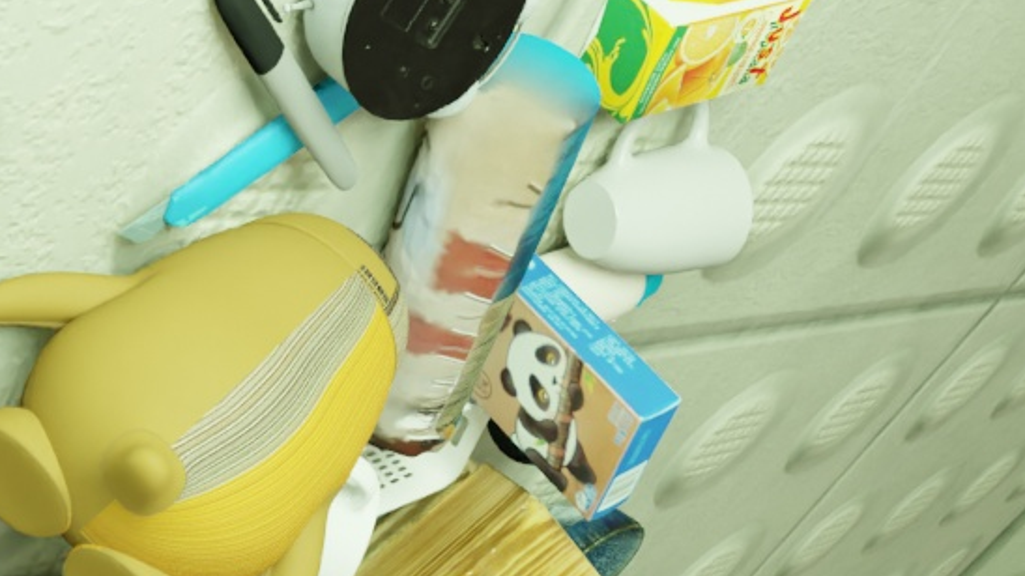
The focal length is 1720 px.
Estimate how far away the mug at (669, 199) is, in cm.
95.5
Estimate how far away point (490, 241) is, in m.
0.821
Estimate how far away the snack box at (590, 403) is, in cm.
92.4
